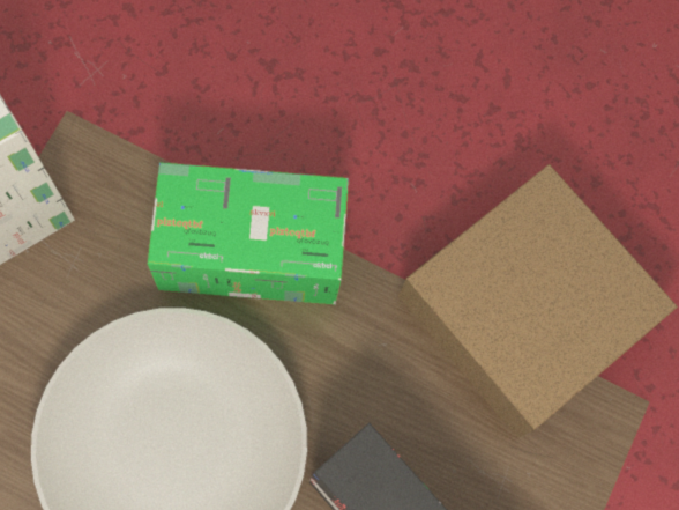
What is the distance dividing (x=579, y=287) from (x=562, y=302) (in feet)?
0.048

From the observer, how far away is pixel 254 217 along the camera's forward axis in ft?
2.320

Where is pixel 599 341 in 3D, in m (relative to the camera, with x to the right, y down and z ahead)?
(0.162, 0.054, 0.720)

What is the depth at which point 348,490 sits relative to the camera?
2.132 feet

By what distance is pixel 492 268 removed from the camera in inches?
28.66

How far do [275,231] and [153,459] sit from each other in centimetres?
16.7

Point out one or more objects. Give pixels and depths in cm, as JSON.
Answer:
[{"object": "box", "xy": [248, 233], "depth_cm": 70.5}, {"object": "bowl", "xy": [169, 445], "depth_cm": 73.7}]

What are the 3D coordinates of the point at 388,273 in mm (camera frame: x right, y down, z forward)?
(33, 12, 778)

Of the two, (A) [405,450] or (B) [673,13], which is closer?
(A) [405,450]

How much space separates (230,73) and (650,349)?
346 mm

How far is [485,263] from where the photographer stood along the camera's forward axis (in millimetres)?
729

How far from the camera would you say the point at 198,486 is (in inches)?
28.81

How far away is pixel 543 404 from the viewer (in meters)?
0.708

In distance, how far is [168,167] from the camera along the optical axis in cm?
71.3

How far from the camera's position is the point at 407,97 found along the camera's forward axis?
81.4 cm

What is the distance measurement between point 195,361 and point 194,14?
253mm
